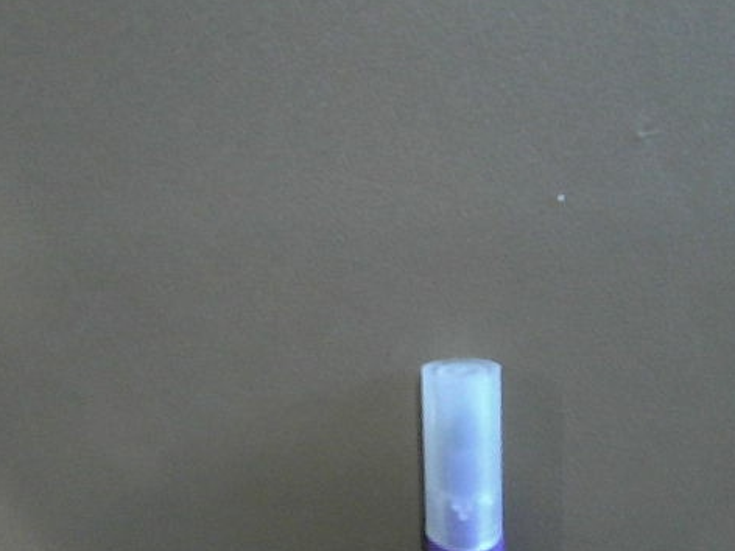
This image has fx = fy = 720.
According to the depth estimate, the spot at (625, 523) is 149 millimetres from the camera.
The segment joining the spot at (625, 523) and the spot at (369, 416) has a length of 59 millimetres.
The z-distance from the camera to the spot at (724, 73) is 137 millimetres.
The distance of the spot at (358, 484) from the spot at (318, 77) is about 84 millimetres.
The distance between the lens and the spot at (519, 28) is 138 millimetres.
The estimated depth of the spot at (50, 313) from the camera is 150 millimetres.
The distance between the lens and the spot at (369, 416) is 149 millimetres.
